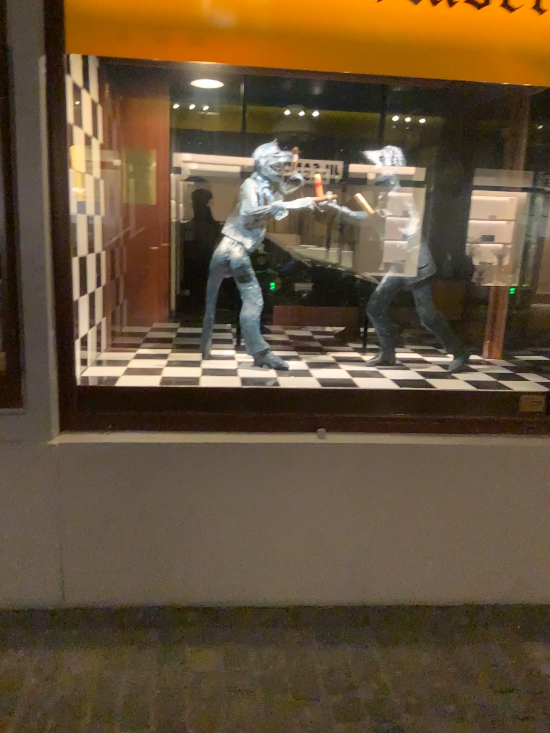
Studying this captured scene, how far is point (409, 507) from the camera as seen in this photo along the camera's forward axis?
7.44ft

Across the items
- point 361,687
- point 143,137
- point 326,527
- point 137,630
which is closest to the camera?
point 361,687

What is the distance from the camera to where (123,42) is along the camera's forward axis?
194 centimetres

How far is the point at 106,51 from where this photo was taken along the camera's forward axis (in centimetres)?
195

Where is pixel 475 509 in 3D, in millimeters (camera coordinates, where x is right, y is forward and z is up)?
(762, 2301, -571)

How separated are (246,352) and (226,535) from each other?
753 millimetres

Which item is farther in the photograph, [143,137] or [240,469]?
[143,137]

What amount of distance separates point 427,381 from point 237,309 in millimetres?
823

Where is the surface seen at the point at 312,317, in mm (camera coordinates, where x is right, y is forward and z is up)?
(244, 3869, 258)

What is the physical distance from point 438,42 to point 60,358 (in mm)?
1650

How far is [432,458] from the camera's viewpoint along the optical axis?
2.23 m

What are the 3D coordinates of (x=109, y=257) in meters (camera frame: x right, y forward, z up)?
(-0.80, 2.95, 0.49)

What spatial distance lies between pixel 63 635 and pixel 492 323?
7.52 feet

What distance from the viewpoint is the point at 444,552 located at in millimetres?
2326

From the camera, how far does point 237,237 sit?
2141 millimetres

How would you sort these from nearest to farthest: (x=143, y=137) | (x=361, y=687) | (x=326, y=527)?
(x=361, y=687), (x=326, y=527), (x=143, y=137)

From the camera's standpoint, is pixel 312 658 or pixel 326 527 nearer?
pixel 312 658

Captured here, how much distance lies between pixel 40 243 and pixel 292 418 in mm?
1058

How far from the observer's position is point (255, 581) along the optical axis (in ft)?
7.46

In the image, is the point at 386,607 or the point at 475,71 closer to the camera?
the point at 475,71

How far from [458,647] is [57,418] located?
1.60 metres

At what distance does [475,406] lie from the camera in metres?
2.35

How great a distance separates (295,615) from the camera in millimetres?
2223
